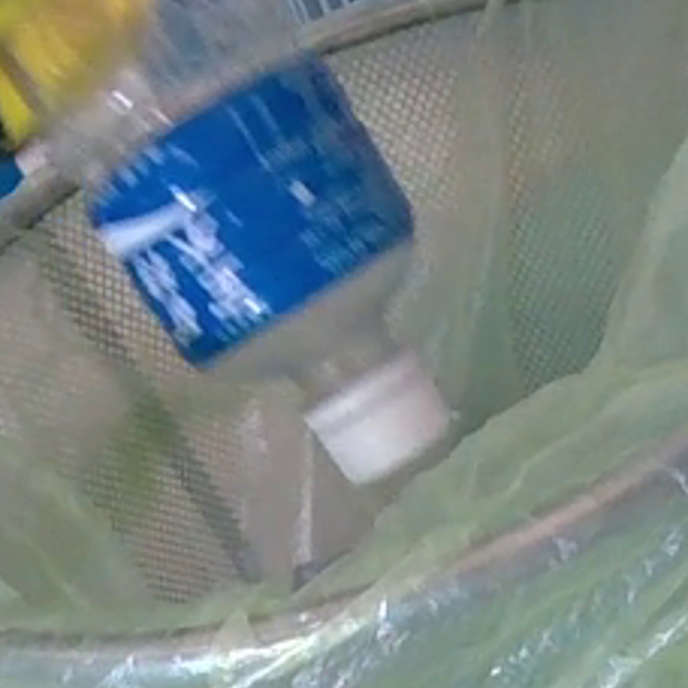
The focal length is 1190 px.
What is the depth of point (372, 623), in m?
0.18
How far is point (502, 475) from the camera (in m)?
0.19
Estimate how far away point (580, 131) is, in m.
0.35
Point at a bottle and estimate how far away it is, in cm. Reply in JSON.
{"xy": [242, 191], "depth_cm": 24.4}
